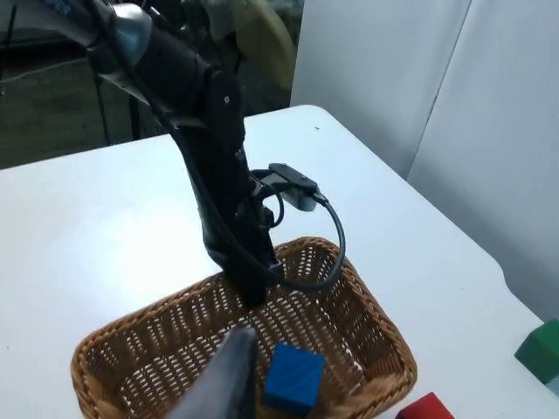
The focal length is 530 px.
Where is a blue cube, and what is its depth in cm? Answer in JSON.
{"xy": [292, 386], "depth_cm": 53.1}
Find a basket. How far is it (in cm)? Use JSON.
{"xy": [136, 366], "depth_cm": 58.0}
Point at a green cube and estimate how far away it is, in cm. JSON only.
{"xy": [538, 353], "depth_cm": 64.5}
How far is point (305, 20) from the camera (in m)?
1.148
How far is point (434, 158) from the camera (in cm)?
93.3
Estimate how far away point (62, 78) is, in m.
2.511
